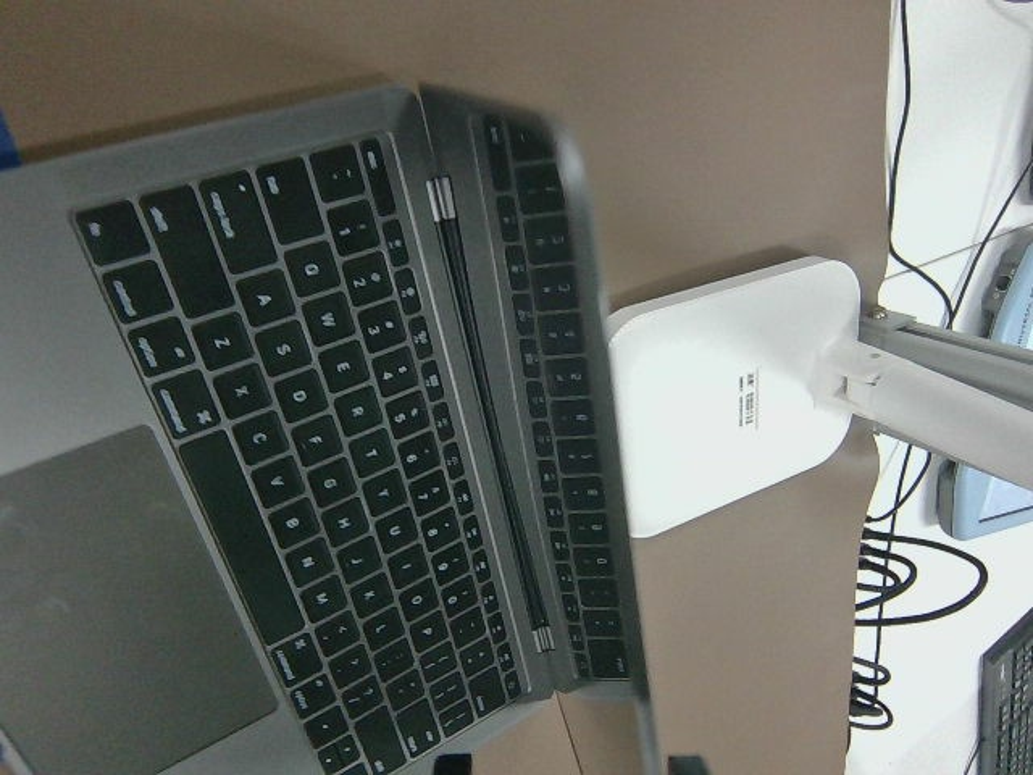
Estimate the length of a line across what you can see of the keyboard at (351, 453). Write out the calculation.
True size ≈ 10.1 cm
Endpoints: (199, 500), (452, 423)
Size in pixels = √((452 - 199)² + (500 - 423)²) = 264 px
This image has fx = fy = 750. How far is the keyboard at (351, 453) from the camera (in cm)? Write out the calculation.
Depth = focal length · true size / size in pixels = 750 · 10.1 / 264 = 28.7 cm
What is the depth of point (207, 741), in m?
0.303
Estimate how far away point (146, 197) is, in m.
0.236
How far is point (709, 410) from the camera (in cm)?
37.4
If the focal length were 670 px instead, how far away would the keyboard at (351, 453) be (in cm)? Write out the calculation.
Depth = focal length · true size / size in pixels = 670 · 10.1 / 264 = 25.6 cm
